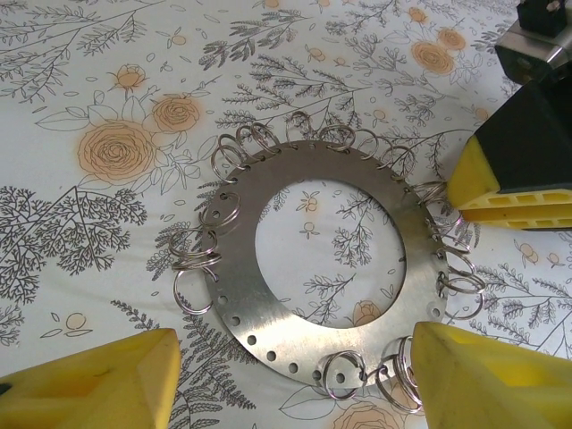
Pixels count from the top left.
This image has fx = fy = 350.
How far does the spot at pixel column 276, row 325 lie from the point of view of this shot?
Approximately 16.6cm
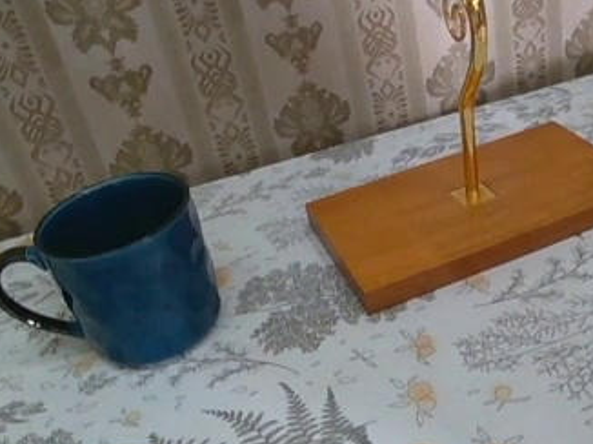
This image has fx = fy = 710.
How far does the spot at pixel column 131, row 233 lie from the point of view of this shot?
Approximately 45.9cm
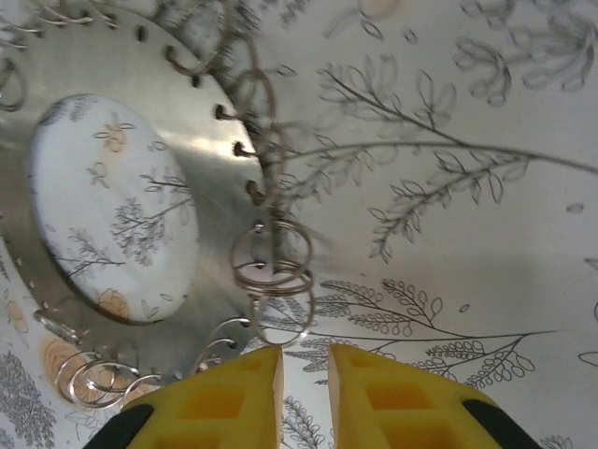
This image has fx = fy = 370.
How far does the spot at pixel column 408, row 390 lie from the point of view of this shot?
Approximately 7.1cm
